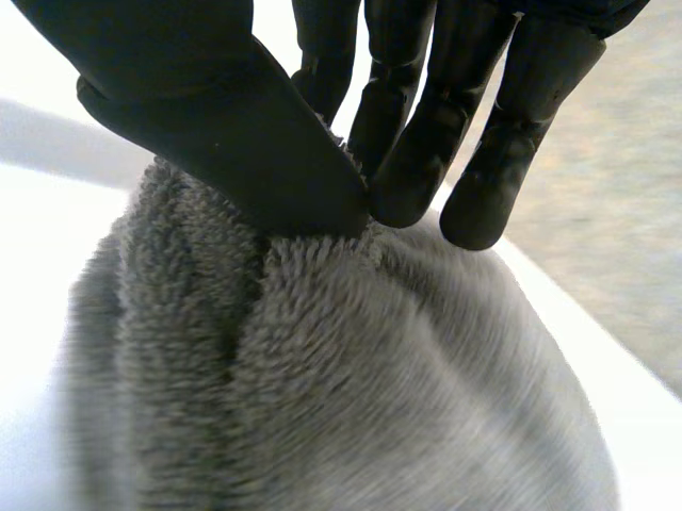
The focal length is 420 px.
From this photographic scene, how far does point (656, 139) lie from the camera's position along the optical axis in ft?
1.88

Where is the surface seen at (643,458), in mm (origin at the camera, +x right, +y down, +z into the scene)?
(267, 180, 363)

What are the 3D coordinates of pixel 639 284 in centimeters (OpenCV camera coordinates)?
(41.1, 4.5, 56.5)

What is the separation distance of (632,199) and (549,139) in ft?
0.54

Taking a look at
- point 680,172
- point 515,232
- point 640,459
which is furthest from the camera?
point 515,232

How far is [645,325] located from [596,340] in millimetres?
76

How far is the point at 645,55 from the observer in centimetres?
60.0

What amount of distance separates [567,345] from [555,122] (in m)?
0.39

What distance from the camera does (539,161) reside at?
2.282ft

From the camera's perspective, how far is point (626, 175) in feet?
1.96

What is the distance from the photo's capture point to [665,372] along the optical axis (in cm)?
53.2

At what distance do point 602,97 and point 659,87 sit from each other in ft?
0.23

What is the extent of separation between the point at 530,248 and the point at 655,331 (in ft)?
0.68

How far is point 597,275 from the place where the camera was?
607 mm

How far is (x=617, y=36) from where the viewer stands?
2.073 feet

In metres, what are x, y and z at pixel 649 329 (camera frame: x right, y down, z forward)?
(0.414, 0.103, 0.551)

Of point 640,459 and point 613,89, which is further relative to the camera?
point 613,89

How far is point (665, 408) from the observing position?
0.47 metres

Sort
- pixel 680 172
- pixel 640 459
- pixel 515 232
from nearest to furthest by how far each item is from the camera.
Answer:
pixel 640 459
pixel 680 172
pixel 515 232

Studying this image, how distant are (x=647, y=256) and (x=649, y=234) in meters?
0.03

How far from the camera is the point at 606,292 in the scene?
59.4cm

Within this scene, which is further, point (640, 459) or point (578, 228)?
point (578, 228)
